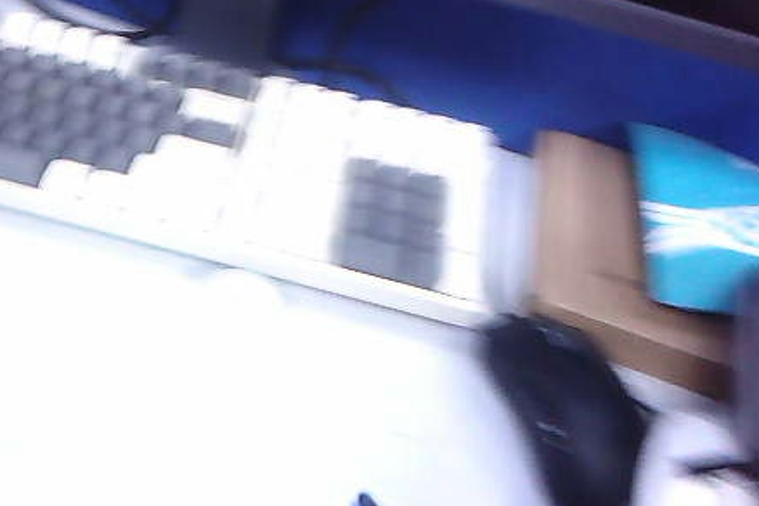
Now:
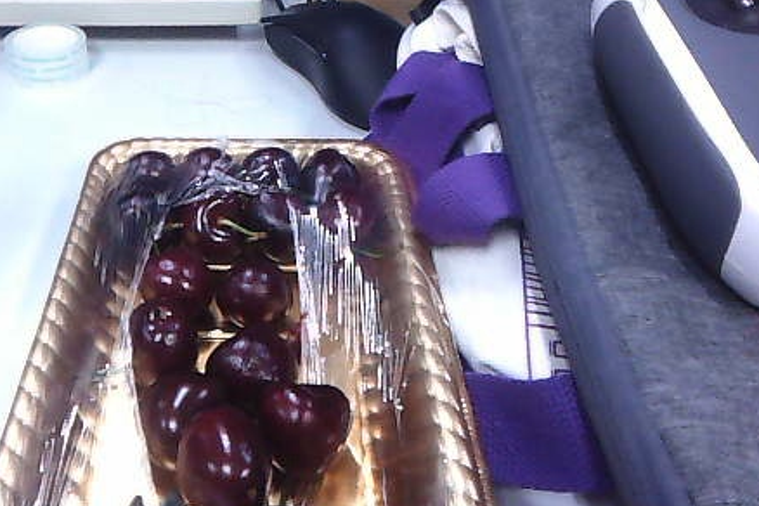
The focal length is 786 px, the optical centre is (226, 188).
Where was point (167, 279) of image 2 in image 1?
out of view
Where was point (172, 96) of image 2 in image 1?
[367, 413]
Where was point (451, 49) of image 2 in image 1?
out of view
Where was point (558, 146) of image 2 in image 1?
out of view
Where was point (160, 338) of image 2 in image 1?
out of view
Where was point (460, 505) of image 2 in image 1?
out of view
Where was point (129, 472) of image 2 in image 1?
out of view
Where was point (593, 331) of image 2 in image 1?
out of view
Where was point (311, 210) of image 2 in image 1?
out of view
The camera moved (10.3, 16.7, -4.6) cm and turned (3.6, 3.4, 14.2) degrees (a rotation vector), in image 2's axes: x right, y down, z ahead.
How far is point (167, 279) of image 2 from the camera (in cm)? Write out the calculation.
In image 1: out of view, so can't triangulate
Estimated depth ≈ 27.9 cm
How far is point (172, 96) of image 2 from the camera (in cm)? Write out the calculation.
In image 1: (367, 413)
Lens distortion: small
Corrected for the turn = (367, 413) rotated by (-3.6, -3.4, -14.2) degrees = (379, 428)
Shift in y = 428 − 96 = 332 px
Pixels from centre = 428 − 188 = 240 px
Depth = (focal length × move down − pixels from centre × move ahead) / shift = (786 × 16.7 − 240 × (-4.6)) / 332 = (13126.2 − (-1104)) / 332 = 14230.2 / 332 = 42.9 cm
